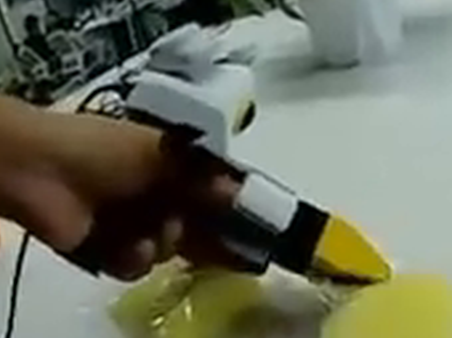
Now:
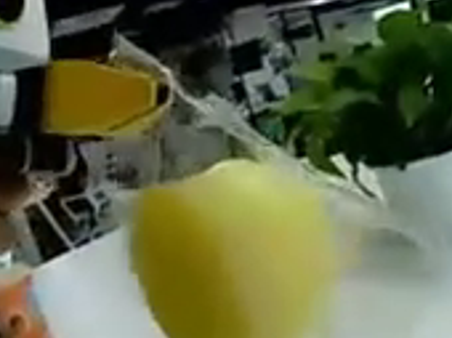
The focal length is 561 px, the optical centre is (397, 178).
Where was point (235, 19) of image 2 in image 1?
out of view
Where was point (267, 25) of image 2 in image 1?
out of view
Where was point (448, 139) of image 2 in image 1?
out of view
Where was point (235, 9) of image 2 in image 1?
out of view
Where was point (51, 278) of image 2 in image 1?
out of view
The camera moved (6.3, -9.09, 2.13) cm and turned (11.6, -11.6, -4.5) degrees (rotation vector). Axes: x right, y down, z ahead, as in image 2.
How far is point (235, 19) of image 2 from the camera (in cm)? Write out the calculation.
Same point in image 1: out of view, so can't triangulate
Depth ≈ 575.9 cm
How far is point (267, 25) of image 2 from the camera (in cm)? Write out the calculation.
Same point in image 1: out of view, so can't triangulate
Depth ≈ 582.3 cm
